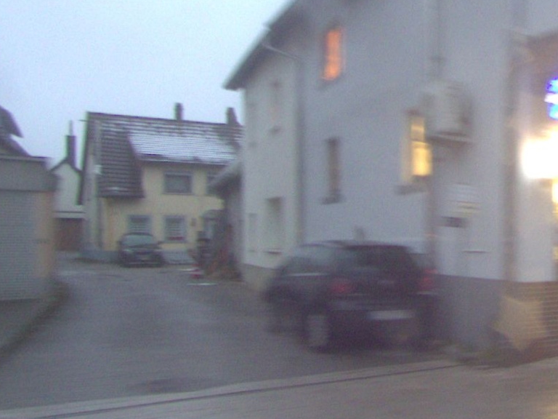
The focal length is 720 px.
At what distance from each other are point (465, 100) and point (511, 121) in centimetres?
153

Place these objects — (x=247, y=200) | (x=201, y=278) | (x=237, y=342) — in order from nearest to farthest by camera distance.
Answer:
(x=237, y=342)
(x=247, y=200)
(x=201, y=278)

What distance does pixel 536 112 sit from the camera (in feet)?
27.8

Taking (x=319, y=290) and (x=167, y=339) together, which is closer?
(x=319, y=290)

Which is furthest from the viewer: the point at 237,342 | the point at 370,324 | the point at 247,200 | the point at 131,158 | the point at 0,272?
the point at 131,158

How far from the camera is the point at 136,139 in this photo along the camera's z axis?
42.0m

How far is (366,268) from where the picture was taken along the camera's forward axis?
932cm

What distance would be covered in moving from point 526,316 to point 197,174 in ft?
109

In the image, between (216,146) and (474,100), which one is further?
(216,146)

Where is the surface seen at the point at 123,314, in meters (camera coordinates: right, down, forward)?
(-2.85, 1.93, 14.54)

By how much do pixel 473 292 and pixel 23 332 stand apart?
21.1 feet

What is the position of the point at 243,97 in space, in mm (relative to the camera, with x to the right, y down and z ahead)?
(-1049, -3507, 24573)

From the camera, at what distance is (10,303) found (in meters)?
14.8

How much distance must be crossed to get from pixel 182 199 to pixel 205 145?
154 inches

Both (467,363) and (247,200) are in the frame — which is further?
(247,200)

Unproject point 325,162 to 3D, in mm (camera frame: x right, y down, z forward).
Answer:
(1053, -998, 16104)

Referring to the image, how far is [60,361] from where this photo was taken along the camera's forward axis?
897 centimetres

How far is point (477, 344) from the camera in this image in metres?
9.36

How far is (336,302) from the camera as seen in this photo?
9.26m

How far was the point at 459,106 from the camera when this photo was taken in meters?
9.58

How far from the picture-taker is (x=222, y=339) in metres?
10.7

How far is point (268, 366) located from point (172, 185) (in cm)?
3281

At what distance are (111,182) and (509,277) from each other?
32.9m
